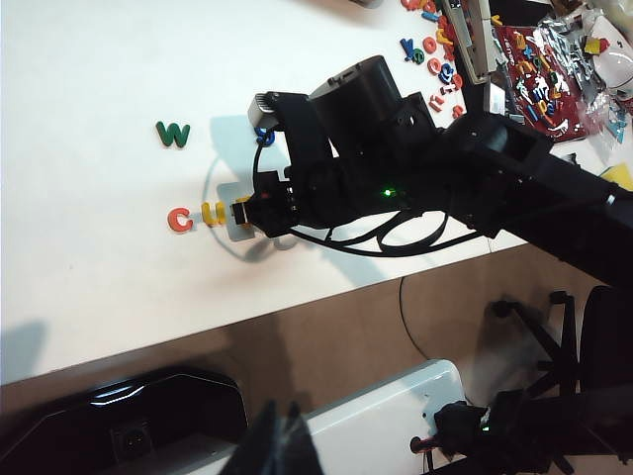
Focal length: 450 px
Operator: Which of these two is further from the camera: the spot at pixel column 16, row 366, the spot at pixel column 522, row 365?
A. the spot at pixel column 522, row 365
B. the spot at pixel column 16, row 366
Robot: A
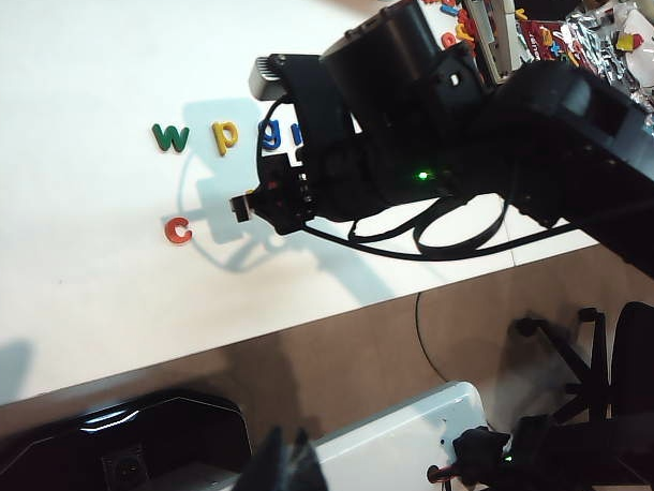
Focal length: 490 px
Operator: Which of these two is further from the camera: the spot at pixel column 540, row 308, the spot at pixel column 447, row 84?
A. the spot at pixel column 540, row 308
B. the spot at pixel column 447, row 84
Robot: A
